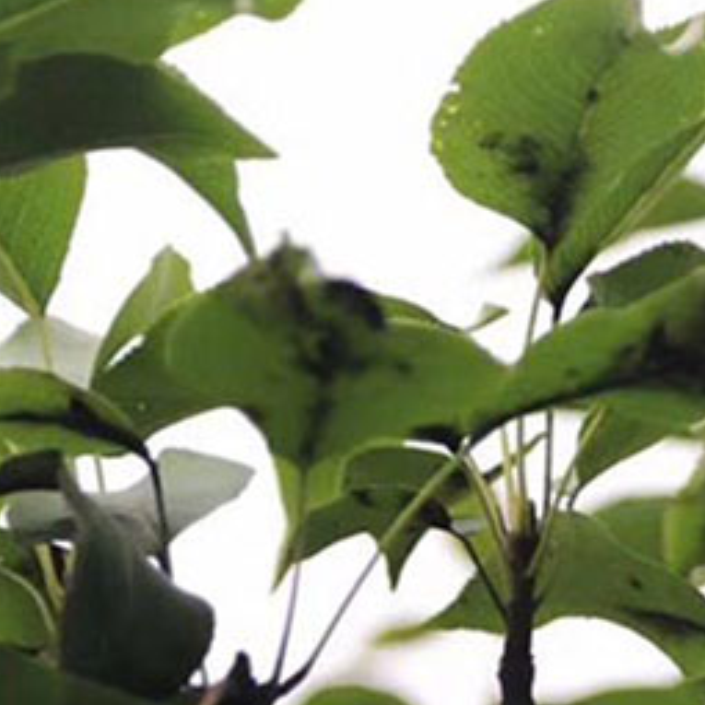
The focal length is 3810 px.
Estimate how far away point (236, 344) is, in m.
0.824
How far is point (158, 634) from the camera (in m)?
0.843
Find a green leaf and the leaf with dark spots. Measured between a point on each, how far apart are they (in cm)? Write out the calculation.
Green leaf: at (687, 346), depth ~ 84.3 cm
Leaf with dark spots: at (322, 360), depth ~ 82.9 cm
Offset across the image ~ 7.9 cm
Depth offset = 84.3 - 82.9 = 1.4 cm
Straight-line distance = sqrt(offset across the image**2 + depth offset**2) = sqrt(7.9**2 + 1.4**2) = 8.0 cm
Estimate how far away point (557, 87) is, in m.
0.916
